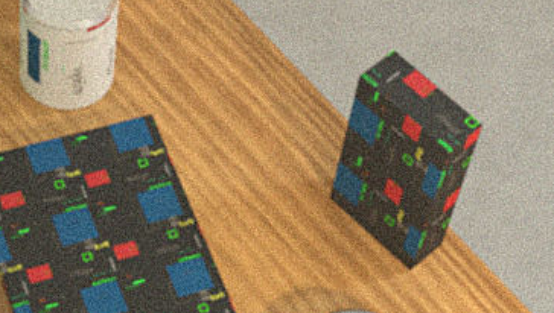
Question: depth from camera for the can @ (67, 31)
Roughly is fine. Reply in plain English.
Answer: The depth is 1.5 metres.

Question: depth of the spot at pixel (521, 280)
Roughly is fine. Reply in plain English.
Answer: Looks like 2.5 metres.

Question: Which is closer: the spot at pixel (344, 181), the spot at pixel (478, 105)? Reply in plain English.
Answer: I'd say the spot at pixel (344, 181).

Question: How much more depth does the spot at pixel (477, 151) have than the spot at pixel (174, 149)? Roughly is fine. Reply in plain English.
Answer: Around 1.0 metres deeper.

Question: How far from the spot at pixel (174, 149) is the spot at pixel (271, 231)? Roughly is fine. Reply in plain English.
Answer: I'd say 0.1 metres.

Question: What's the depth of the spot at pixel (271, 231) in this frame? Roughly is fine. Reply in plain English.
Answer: That's 1.5 metres.

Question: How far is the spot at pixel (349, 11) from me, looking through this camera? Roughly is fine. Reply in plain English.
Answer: It's 2.7 metres away.

